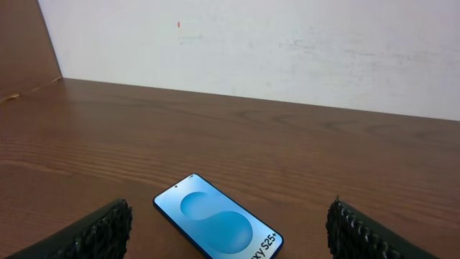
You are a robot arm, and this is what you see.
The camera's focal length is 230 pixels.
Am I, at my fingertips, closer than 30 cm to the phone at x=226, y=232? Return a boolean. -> True
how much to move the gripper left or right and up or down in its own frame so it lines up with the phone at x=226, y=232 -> Left: 0.6 cm, down: 15.3 cm
